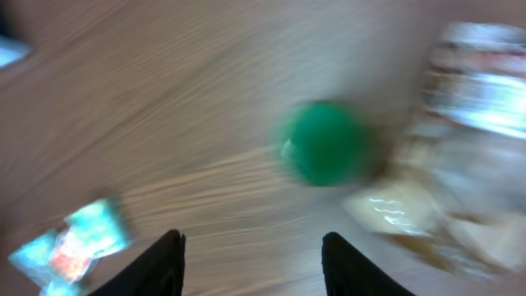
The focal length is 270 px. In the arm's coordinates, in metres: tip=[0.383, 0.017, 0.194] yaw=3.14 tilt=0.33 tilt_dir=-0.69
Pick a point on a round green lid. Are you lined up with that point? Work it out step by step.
Round green lid: pixel (325, 145)
Going straight down, the gripper lands at: (301, 158)
Gap right in the image ≈ 0.019 m
Gap up in the image ≈ 0.011 m
Image right, in the arm's axes = (cos(yaw), sin(yaw)) = (cos(3.14), sin(3.14)) = (-1.000, 0.002)
Image up, in the arm's axes = (-sin(yaw), cos(yaw)) = (-0.002, -1.000)
Move = gap right × image right + gap up × image up = 0.019 × (-1.000, 0.002) + 0.011 × (-0.002, -1.000) = (-0.019, -0.011) m
Target = tip + move = (0.383, 0.017) + (-0.019, -0.011) = (0.364, 0.006) m
Length of the move = √((-0.019)² + (-0.011)²) = 0.022 m
Lined up (within 0.02 m)? 0.022 ≥ 0.02, so no
